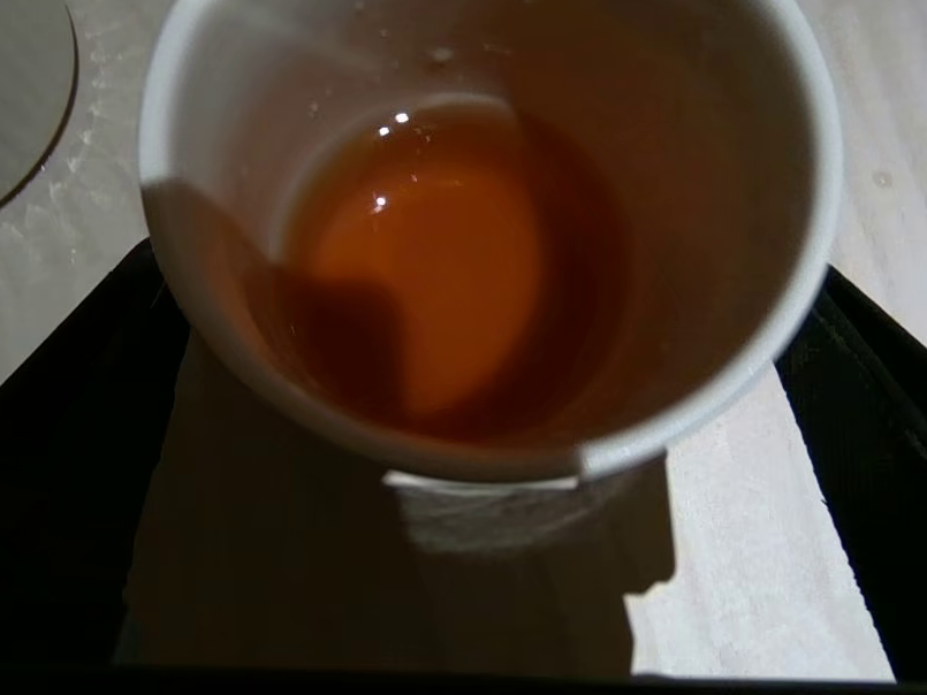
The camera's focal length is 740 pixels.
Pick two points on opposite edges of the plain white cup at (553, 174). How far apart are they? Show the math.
True size ≈ 8.1 cm
Endpoints: (141, 174), (840, 174)
Size in the image = 840 − 141 = 699 px
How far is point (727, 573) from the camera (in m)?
0.171
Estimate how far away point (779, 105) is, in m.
0.091
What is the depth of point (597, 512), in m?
0.172
